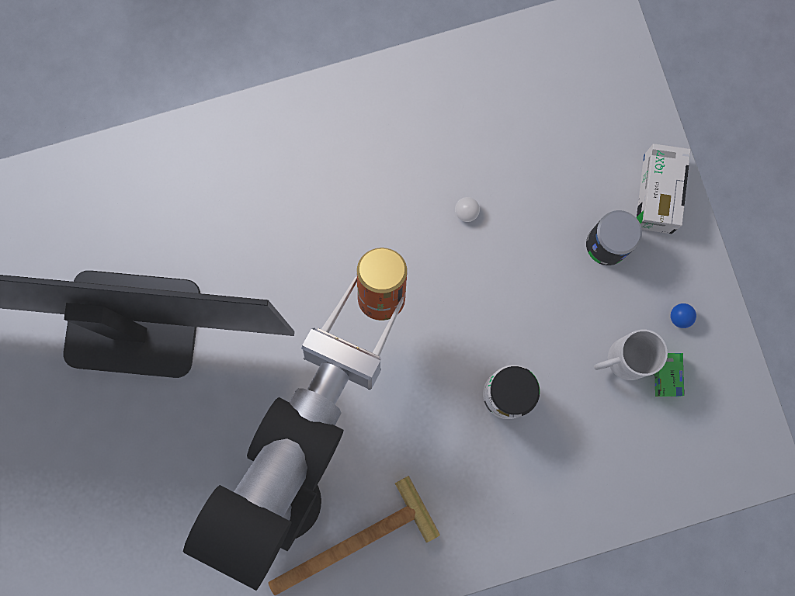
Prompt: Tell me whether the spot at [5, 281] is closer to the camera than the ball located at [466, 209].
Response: yes

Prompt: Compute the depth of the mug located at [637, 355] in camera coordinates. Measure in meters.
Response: ~1.81 m

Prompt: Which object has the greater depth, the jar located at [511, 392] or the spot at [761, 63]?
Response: the spot at [761, 63]

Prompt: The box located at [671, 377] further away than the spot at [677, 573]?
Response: no

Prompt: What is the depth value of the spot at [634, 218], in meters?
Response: ~1.73 m

